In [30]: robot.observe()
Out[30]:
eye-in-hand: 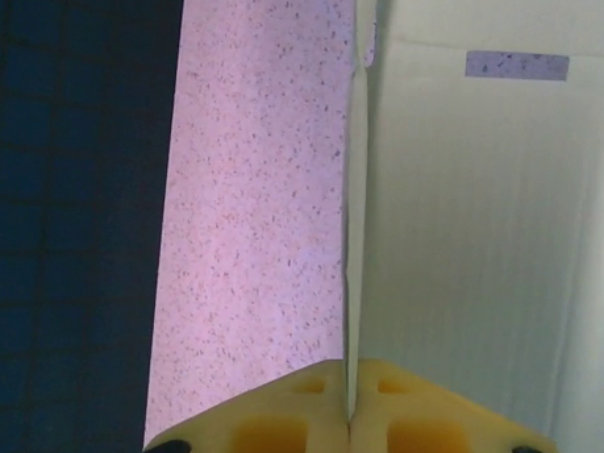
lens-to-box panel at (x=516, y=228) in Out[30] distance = 0.16 m.
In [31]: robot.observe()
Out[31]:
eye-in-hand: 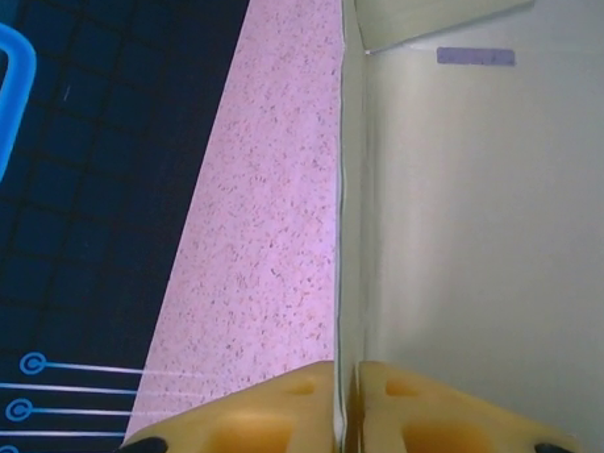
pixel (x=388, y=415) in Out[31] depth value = 0.07 m.
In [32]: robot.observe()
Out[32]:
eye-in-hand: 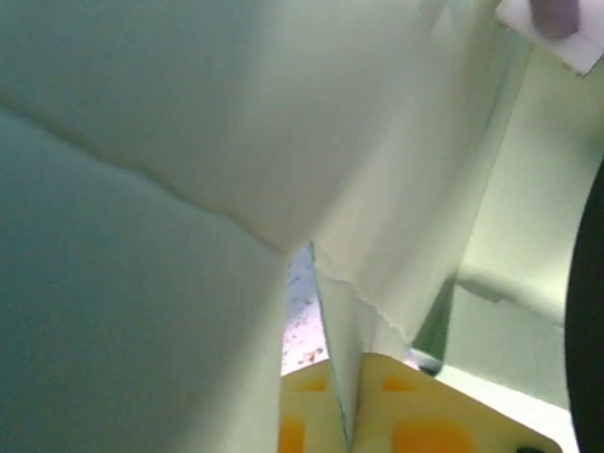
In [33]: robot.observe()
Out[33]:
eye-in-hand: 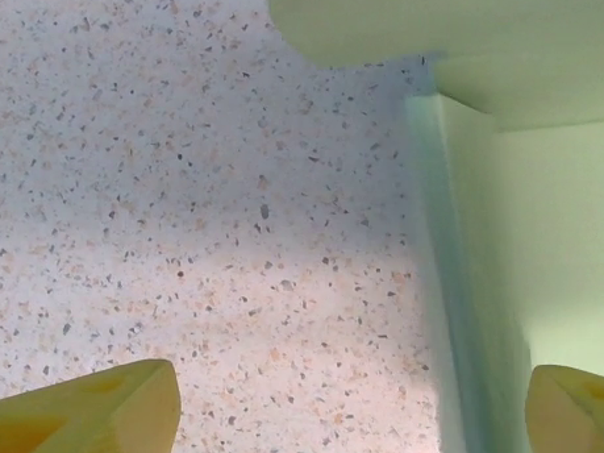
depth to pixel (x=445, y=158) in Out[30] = 0.16 m.
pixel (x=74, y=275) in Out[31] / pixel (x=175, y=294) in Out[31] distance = 0.08 m.
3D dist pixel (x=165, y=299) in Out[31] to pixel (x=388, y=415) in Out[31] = 0.41 m.
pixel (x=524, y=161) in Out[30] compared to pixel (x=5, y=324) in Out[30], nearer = Pixel (x=524, y=161) in Out[30].
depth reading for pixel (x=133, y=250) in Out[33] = 0.21 m.
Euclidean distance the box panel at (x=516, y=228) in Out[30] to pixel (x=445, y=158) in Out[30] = 0.03 m.
